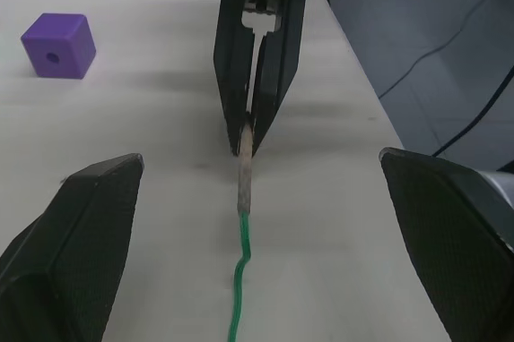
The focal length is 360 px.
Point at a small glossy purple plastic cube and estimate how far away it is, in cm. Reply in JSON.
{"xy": [57, 41], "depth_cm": 20.0}
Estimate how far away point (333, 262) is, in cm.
13.6
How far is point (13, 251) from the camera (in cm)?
5.8
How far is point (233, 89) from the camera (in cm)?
14.2
